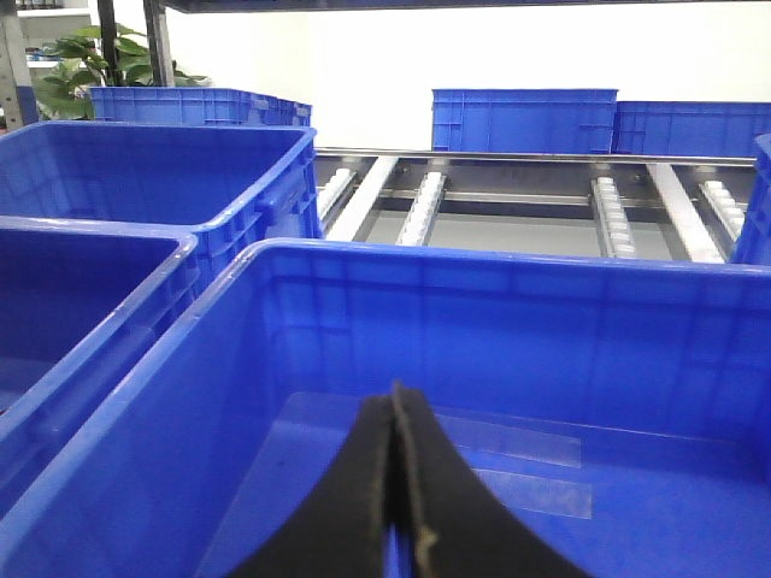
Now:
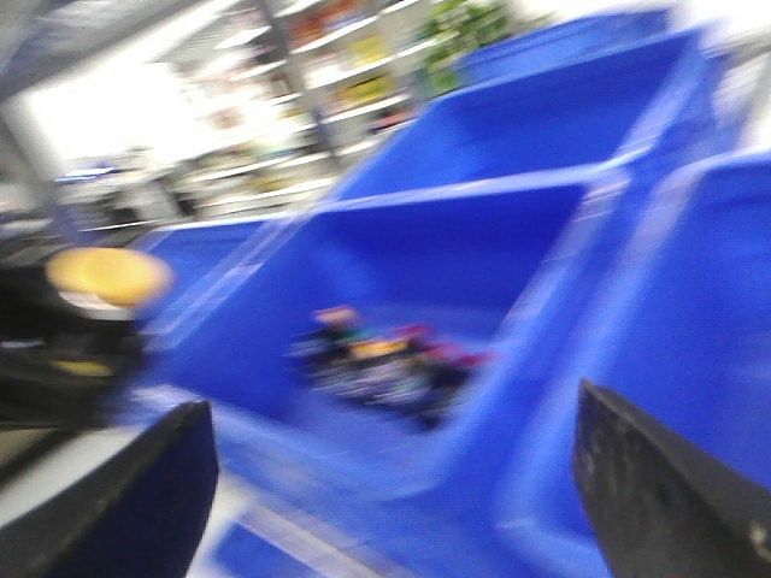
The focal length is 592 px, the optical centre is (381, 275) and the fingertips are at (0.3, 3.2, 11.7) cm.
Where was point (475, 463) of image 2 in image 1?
out of view
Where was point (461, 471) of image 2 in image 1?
out of view
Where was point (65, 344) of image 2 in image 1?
out of view
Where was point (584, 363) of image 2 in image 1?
[117, 410]
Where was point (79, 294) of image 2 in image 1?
out of view
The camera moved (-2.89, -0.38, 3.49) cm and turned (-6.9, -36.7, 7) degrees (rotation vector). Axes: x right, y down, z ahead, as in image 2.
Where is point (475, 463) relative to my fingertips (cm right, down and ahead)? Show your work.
In image 1: out of view, so can't triangulate
Estimated depth ≈ 33.8 cm
Right of the camera = (x - centre x) × depth / focal length = (475 - 381) × 33.8 / 592 = 5.4 cm
Down from the camera = (y - centre y) × depth / focal length = (463 - 275) × 33.8 / 592 = 10.7 cm
Offset = (right, down, depth) - fingertips = (5.4, 10.7, 33.8) - (0.3, 3.2, 11.7) = (5.1, 7.5, 22.1) cm
Between the fingers? no
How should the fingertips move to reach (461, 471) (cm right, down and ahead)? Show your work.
In image 1: out of view, so can't triangulate
Estimated depth ≈ 33.1 cm
Right of the camera = (x - centre x) × depth / focal length = (461 - 381) × 33.1 / 592 = 4.5 cm
Down from the camera = (y - centre y) × depth / focal length = (471 - 275) × 33.1 / 592 = 11.0 cm
Offset = (right, down, depth) - fingertips = (4.5, 11.0, 33.1) - (0.3, 3.2, 11.7) = (4.2, 7.8, 21.4) cm
Between the fingers? no
